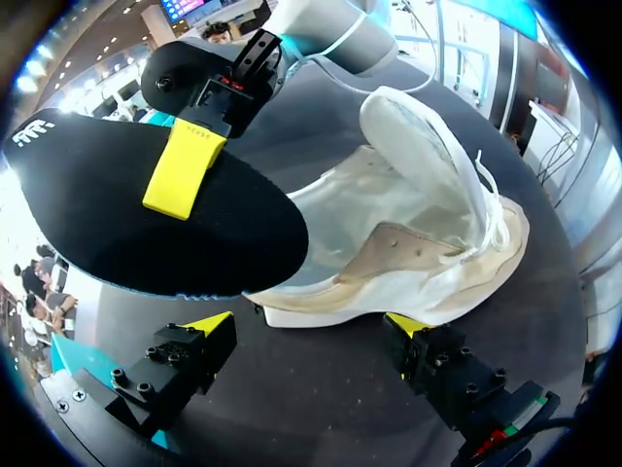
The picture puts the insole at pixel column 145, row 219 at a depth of 0.061 metres.
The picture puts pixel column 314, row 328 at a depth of 0.181 metres.
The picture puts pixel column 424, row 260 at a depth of 0.097 metres.
